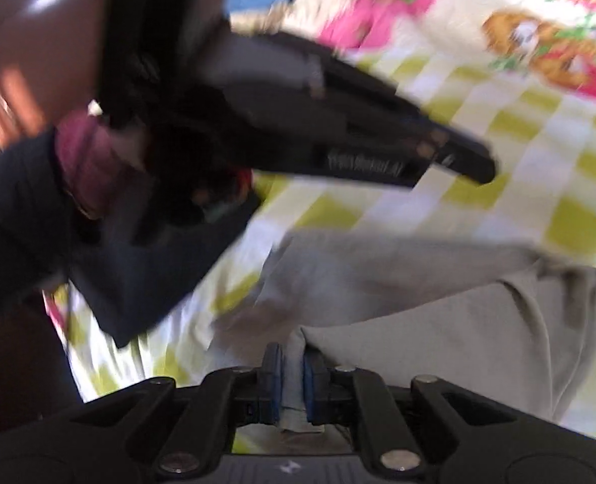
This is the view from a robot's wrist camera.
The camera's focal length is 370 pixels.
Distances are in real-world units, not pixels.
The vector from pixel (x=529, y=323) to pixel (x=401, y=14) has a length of 31 inches.
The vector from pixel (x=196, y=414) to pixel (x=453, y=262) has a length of 10 inches.
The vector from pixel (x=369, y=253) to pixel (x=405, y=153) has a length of 7 inches.
